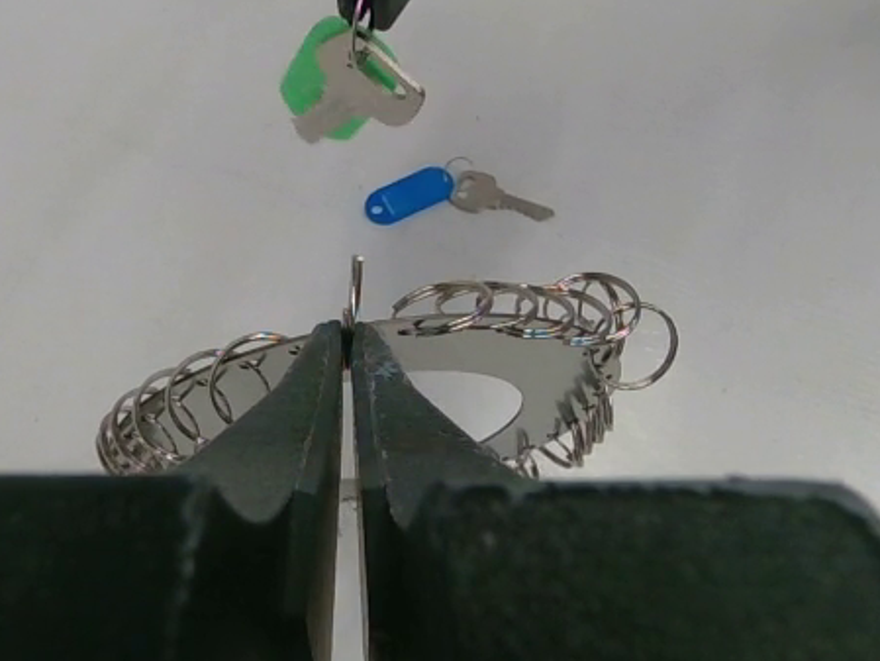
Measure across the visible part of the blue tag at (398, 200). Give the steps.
True size ≈ 4.8 cm
Opposite edges: (367, 216), (450, 176)
Apparent size = √((450 - 367)² + (216 - 176)²) = 92 px
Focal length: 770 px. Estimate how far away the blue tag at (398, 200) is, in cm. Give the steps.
Depth = focal length × true size / apparent size = 770 × 4.8 / 92 = 40.2 cm
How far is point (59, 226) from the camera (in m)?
0.421
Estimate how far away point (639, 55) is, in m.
0.434
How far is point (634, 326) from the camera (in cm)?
34.8
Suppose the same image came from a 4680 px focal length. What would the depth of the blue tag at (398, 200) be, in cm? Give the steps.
Depth = focal length × true size / apparent size = 4680 × 4.8 / 92 = 244.2 cm
